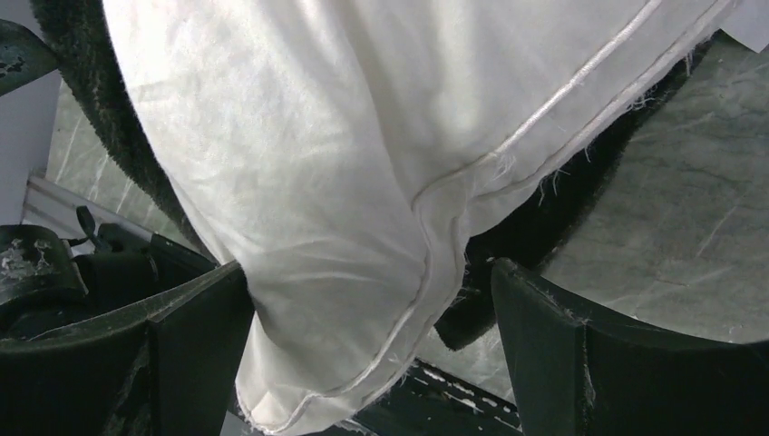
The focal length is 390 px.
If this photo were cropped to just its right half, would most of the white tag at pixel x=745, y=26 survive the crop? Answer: yes
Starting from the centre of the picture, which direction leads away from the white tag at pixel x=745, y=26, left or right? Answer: left
